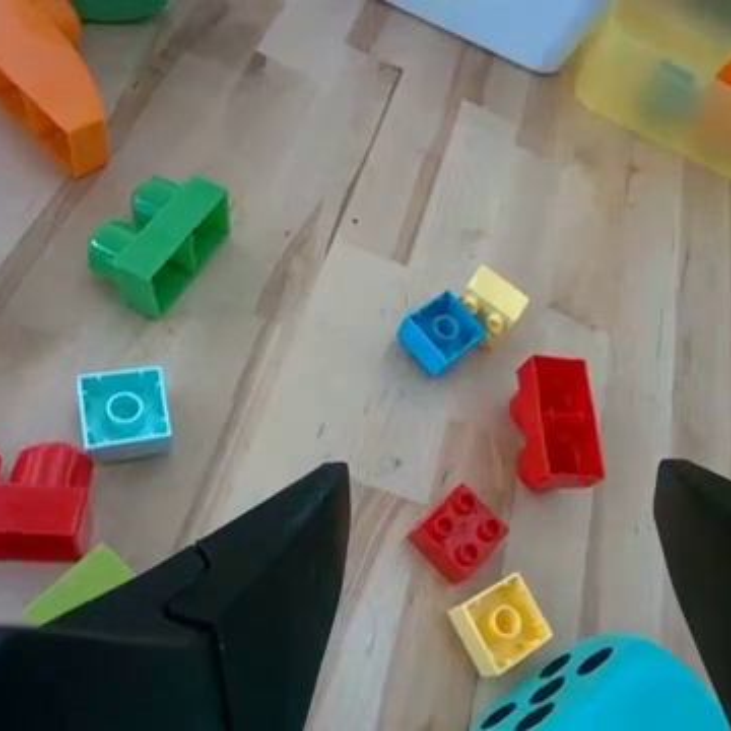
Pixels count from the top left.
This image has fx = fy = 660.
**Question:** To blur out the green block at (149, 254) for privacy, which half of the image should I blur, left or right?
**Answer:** left

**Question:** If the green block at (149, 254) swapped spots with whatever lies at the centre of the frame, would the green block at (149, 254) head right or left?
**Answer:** right

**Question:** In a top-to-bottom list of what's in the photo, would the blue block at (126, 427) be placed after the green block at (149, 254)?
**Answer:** yes

